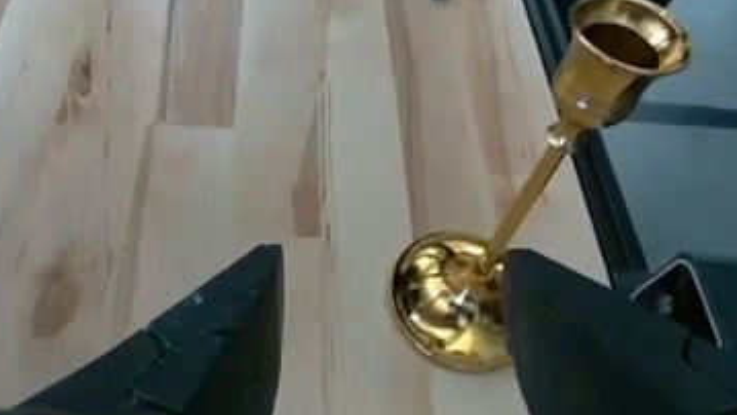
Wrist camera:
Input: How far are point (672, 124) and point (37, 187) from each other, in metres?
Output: Around 1.765 m.
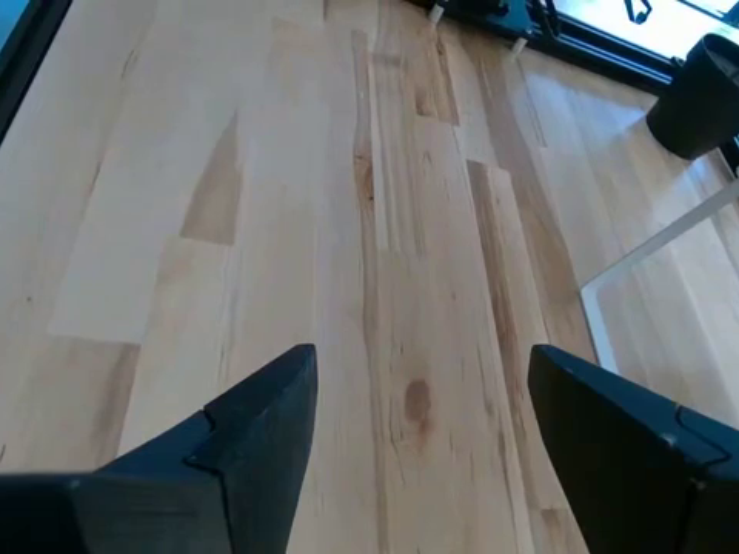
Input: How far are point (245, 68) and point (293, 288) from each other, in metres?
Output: Around 0.197 m.
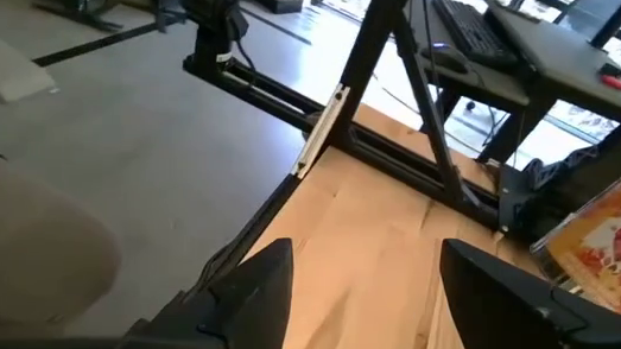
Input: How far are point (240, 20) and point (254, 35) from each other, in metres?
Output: Around 2.278 m.
